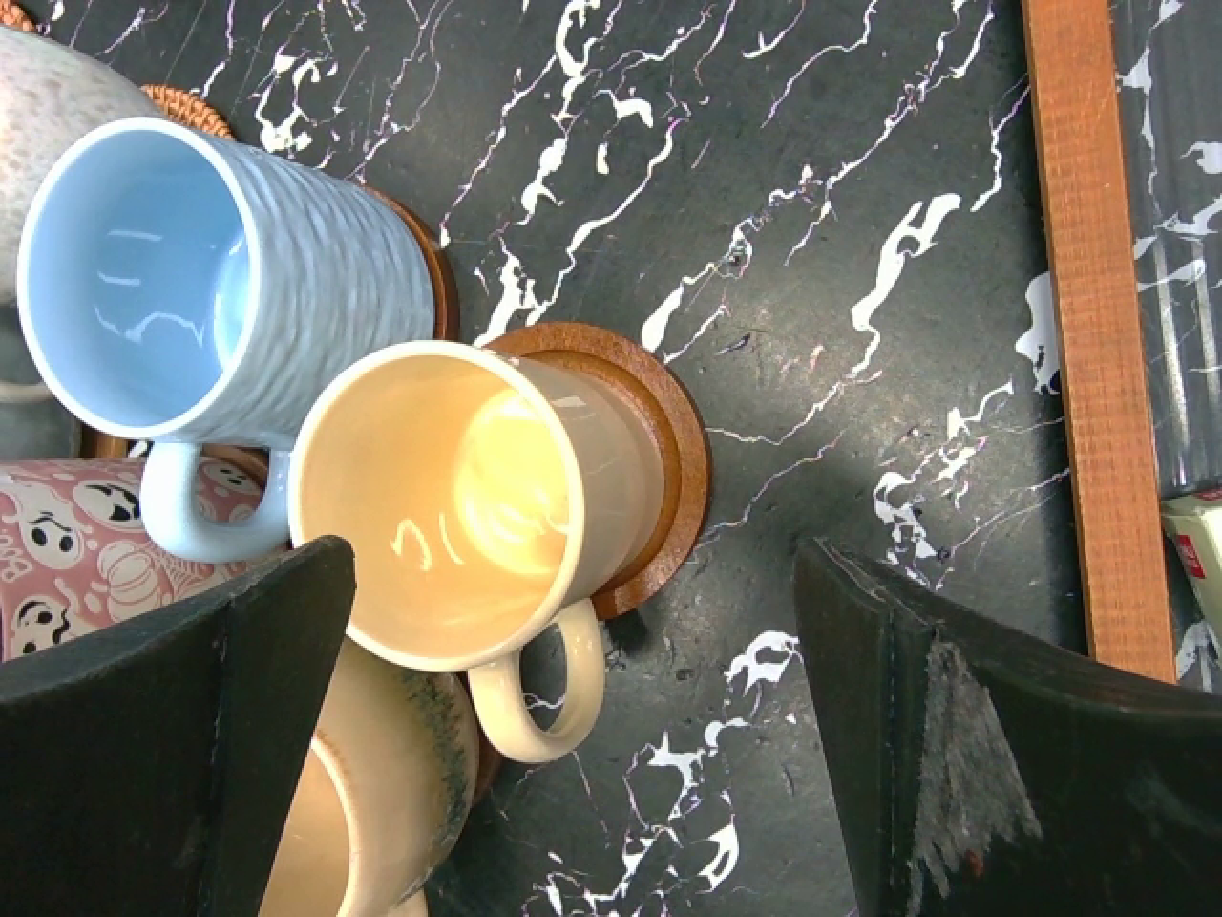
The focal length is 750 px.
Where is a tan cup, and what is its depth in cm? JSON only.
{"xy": [489, 482], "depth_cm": 22.7}
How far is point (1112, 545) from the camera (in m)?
0.215
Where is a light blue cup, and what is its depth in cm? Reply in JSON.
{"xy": [205, 277], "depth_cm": 26.8}
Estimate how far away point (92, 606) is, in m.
0.213
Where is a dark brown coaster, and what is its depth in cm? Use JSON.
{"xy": [617, 362], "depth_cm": 26.3}
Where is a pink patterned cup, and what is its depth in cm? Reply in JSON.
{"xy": [83, 568], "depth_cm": 21.4}
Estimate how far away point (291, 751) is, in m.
0.117
